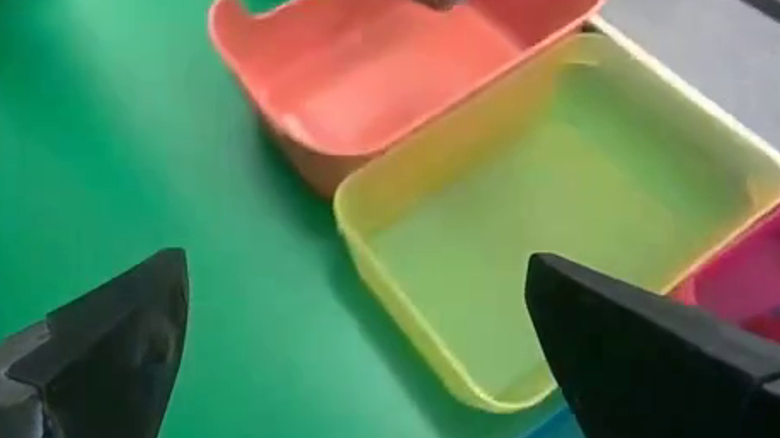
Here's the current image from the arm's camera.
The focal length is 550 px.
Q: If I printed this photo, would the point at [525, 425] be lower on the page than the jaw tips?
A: Yes
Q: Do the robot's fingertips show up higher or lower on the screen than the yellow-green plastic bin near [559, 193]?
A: Lower
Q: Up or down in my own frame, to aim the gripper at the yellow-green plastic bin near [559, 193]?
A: Down
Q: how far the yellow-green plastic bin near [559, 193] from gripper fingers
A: Approx. 25.7 centimeters
